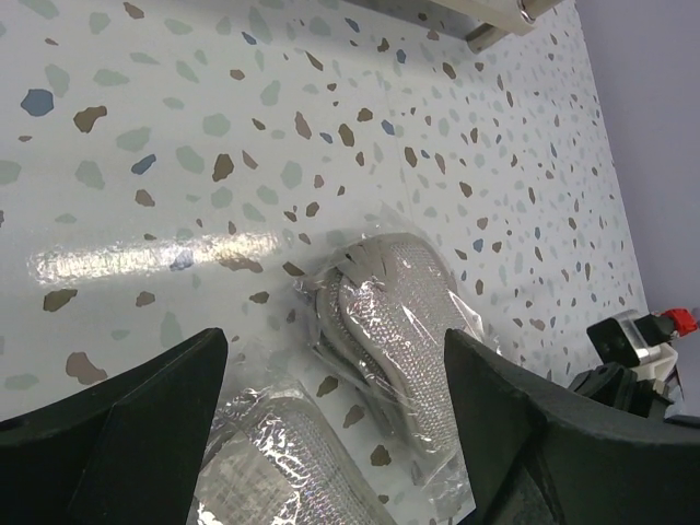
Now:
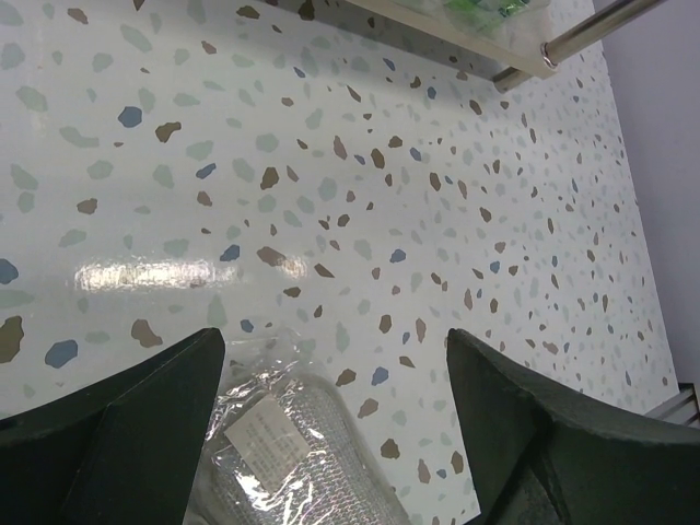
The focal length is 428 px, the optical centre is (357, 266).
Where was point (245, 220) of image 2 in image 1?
[197, 219]
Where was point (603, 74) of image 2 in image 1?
[576, 29]
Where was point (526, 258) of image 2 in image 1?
[509, 233]
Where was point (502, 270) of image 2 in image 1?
[486, 248]
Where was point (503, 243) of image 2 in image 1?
[485, 218]
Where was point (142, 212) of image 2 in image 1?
[66, 222]
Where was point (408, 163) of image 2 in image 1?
[380, 138]
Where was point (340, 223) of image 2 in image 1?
[309, 213]
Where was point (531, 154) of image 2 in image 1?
[508, 120]
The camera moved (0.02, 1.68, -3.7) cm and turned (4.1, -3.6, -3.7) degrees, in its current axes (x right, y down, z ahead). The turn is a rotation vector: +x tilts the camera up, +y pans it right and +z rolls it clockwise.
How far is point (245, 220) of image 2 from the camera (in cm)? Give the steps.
Match in image 1: (197, 219)
Lens distortion: small
Without the rotation = (197, 219) rotated by (-4.1, 3.6, 3.7) degrees = (230, 241)
Shift in y = 241 − 220 = 21 px
Pixels from centre = 241 − 266 = -25 px
Depth = (focal length × move down − pixels from centre × move ahead) ÷ shift = (428 × 1.68 − (-25) × (-3.7)) ÷ 21 = (719.04 − 92.5) ÷ 21 = 626.54 ÷ 21 = 29.8 cm
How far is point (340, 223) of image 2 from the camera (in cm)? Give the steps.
Match in image 1: (309, 213)
Lens distortion: small
Without the rotation = (309, 213) rotated by (-4.1, 3.6, 3.7) degrees = (339, 242)
Shift in y = 242 − 223 = 19 px
Pixels from centre = 242 − 266 = -24 px
Depth = (focal length × move down − pixels from centre × move ahead) ÷ shift = (428 × 1.68 − (-24) × (-3.7)) ÷ 19 = (719.04 − 88.8) ÷ 19 = 630.24 ÷ 19 = 33.2 cm
